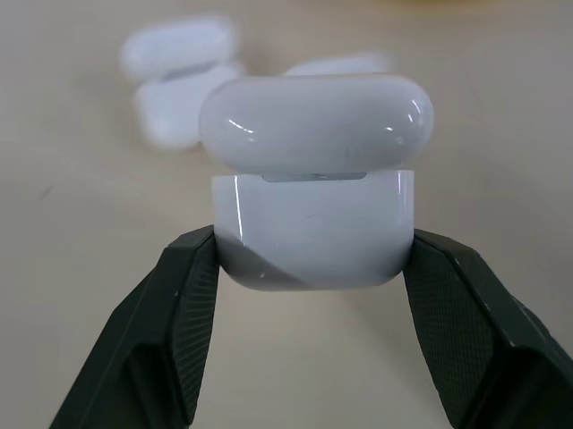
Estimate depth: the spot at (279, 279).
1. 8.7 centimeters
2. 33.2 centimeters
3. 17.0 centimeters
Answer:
1
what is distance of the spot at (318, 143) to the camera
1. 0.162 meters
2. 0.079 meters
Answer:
2
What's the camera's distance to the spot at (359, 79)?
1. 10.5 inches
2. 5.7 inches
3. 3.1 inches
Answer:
3
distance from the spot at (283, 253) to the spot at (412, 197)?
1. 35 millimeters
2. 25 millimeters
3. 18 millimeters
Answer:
1
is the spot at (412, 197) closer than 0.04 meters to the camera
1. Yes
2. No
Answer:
2
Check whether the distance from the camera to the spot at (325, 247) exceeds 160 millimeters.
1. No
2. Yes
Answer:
1
